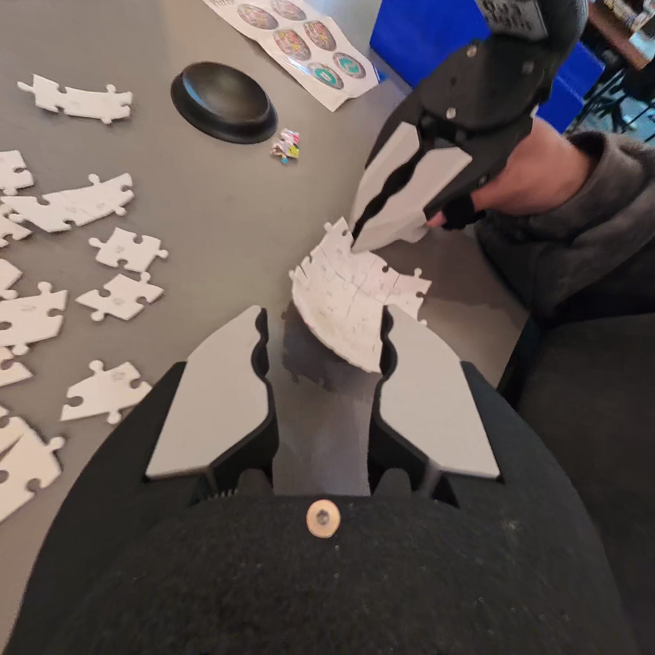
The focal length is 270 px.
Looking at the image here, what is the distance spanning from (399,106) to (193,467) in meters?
0.252

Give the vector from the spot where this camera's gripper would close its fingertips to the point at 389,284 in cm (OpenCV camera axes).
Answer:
(5.3, -2.6, 8.6)

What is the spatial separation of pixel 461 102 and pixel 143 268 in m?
0.228

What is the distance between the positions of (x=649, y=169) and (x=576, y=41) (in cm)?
12.0

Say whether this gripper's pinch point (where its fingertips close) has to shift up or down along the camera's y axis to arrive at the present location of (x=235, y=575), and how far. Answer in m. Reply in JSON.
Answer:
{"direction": "down", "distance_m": 0.048}

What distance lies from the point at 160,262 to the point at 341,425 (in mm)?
164

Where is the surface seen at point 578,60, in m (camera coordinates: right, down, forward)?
(0.368, -0.393, 0.404)

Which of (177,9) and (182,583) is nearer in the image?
(182,583)

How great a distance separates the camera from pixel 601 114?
2.748 meters

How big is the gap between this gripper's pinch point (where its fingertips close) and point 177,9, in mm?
367

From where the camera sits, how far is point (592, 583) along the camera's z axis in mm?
45

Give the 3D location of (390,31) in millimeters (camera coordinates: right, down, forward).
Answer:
(83, -390, 361)

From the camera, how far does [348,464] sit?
18.0cm

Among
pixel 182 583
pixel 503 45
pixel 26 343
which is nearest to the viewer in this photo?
pixel 182 583

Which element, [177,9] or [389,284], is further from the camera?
[177,9]

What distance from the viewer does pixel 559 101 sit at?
0.308 meters

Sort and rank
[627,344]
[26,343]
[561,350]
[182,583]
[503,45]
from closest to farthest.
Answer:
1. [182,583]
2. [26,343]
3. [503,45]
4. [627,344]
5. [561,350]

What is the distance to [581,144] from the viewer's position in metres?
0.222

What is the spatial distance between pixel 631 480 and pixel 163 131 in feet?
1.310

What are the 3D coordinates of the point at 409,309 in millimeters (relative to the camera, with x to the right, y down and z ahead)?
(70, -15, 234)

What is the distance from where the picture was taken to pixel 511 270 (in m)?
0.290

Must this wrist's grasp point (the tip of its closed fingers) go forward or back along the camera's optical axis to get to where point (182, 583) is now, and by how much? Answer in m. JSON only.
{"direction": "back", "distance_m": 0.101}

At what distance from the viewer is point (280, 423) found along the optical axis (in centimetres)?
17.4

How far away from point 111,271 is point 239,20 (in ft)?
1.096

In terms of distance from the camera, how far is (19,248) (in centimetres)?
15.7

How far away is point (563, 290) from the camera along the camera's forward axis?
0.259m

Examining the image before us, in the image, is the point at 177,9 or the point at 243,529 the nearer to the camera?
the point at 243,529
